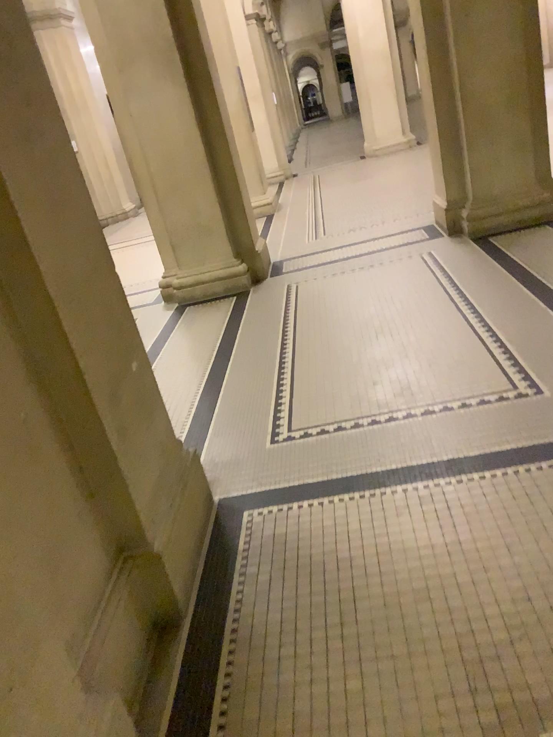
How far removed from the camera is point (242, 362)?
383 centimetres

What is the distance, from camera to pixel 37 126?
167 cm

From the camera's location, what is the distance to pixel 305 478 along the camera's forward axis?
8.18ft

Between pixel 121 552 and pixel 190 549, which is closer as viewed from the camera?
pixel 121 552

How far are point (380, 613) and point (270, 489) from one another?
0.81 m

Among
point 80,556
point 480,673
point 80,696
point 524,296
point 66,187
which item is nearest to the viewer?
point 80,696

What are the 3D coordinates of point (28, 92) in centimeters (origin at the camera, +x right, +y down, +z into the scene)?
(-66, -72, 163)

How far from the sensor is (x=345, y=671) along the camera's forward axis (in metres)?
1.61

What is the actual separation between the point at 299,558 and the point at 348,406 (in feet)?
3.47

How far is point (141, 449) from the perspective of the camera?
2027 millimetres

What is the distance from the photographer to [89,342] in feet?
5.83

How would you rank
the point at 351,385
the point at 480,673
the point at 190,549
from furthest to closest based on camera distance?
the point at 351,385, the point at 190,549, the point at 480,673

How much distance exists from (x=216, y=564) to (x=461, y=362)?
1.66 m

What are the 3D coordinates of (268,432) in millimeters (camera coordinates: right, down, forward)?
(-34, 342, 2920)

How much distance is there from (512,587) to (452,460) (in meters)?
0.69

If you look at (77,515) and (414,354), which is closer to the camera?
(77,515)

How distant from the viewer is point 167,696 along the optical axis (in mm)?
1659

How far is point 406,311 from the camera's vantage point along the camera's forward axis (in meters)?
4.00

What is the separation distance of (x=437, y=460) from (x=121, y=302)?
134 centimetres

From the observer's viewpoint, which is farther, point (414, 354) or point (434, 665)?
point (414, 354)

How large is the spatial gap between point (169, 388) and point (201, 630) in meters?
1.96

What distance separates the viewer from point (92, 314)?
1.85 metres

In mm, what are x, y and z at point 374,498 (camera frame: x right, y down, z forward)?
(368, 510, 2262)
